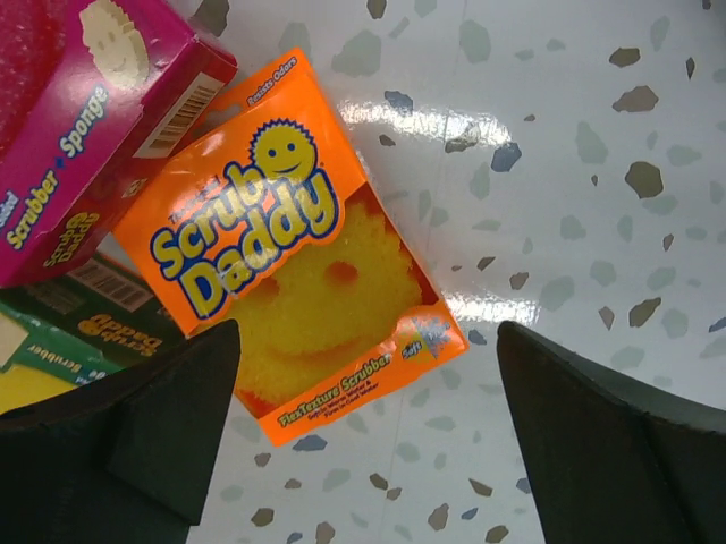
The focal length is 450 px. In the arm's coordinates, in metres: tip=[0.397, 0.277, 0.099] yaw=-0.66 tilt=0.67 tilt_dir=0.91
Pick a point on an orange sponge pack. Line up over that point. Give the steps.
Orange sponge pack: pixel (263, 229)
Spot straight below the gripper: (368, 300)
Gap right in the image ~ -0.043 m
Gap up in the image ~ 0.031 m
Image right, in the arm's axes = (cos(yaw), sin(yaw)) = (cos(-0.66), sin(-0.66)) = (0.790, -0.613)
Image up, in the arm's axes = (-sin(yaw), cos(yaw)) = (0.613, 0.790)
Move = gap right * image right + gap up * image up = -0.043 * (0.790, -0.613) + 0.031 * (0.613, 0.790) = (-0.015, 0.051) m
Target = tip + move = (0.397, 0.277) + (-0.015, 0.051) = (0.382, 0.328) m
Length of the move = sqrt((-0.015)**2 + 0.051**2) = 0.053 m
Lined up to begin with (within 0.02 m)? 0.053 >= 0.02, so no
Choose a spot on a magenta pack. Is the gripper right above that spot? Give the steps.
Magenta pack: pixel (109, 79)
Spot straight below the gripper: (368, 300)
Gap right in the image ~ -0.074 m
Gap up in the image ~ 0.078 m
Image right, in the arm's axes = (cos(yaw), sin(yaw)) = (cos(-0.66), sin(-0.66)) = (0.790, -0.613)
Image up, in the arm's axes = (-sin(yaw), cos(yaw)) = (0.613, 0.790)
Move = gap right * image right + gap up * image up = -0.074 * (0.790, -0.613) + 0.078 * (0.613, 0.790) = (-0.011, 0.107) m
Target = tip + move = (0.397, 0.277) + (-0.011, 0.107) = (0.386, 0.384) m
Length of the move = sqrt((-0.011)**2 + 0.107**2) = 0.108 m
Lined up (within 0.02 m)? 0.108 >= 0.02, so no
